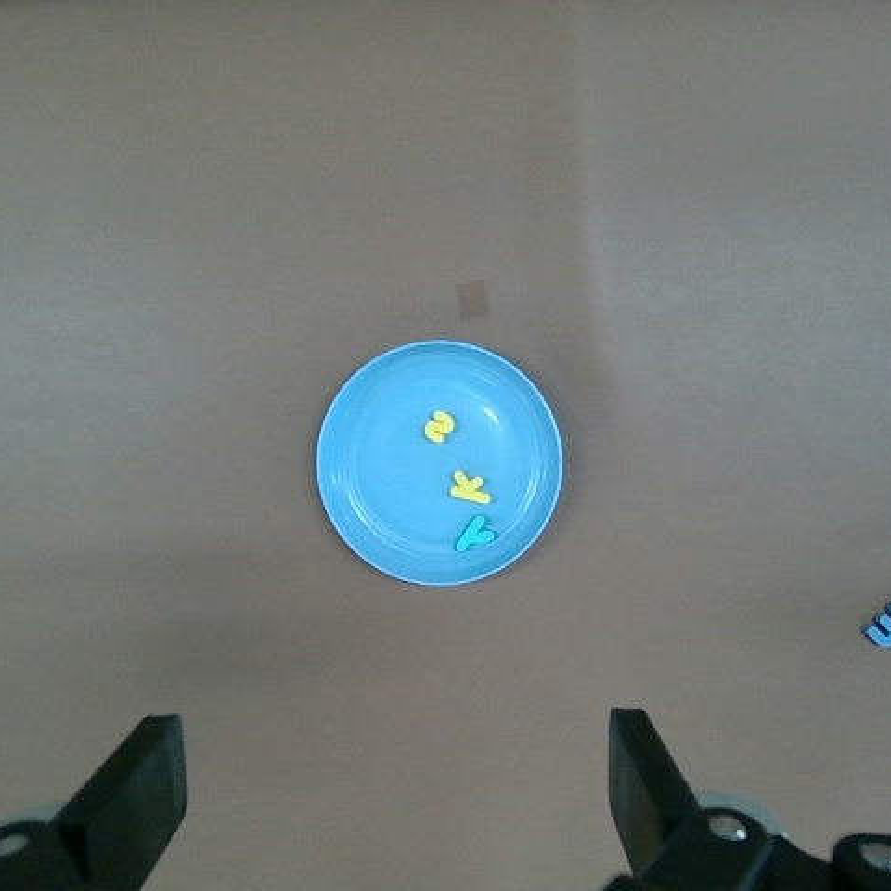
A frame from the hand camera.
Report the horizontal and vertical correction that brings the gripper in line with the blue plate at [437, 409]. right: 0.002 m; up: 0.061 m
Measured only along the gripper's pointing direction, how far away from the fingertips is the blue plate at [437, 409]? about 0.434 m
